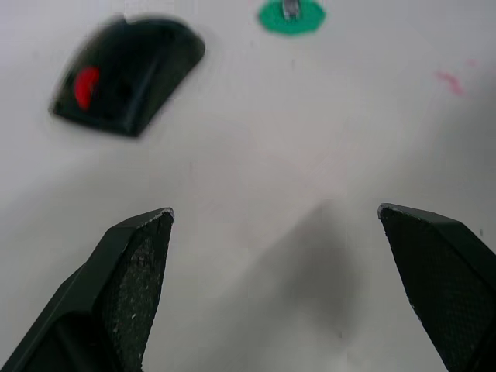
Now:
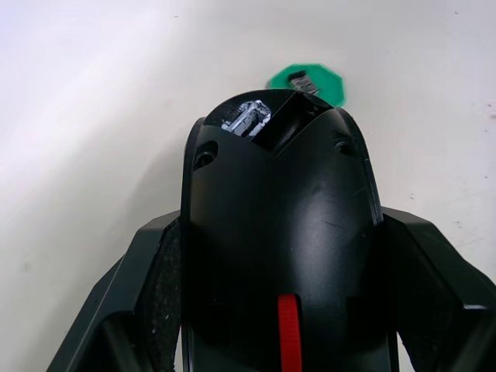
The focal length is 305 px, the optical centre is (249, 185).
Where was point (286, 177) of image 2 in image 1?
out of view
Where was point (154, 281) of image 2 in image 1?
on the gripper
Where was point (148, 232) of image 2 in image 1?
on the gripper
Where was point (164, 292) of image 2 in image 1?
on the gripper
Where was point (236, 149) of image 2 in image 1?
out of view
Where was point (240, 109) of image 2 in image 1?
out of view
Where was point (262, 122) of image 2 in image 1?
out of view
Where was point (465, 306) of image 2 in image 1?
on the gripper
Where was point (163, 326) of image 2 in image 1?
on the gripper
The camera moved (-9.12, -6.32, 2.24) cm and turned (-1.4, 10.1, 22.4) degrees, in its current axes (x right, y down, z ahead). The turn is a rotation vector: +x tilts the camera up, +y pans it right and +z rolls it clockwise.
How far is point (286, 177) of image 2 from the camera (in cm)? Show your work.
Same point in image 1: out of view, so can't triangulate
Depth by eye ≈ 8.4 cm
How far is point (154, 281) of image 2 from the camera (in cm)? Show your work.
Same point in image 1: it moves with the camera, so can't triangulate
Depth by eye ≈ 6.3 cm
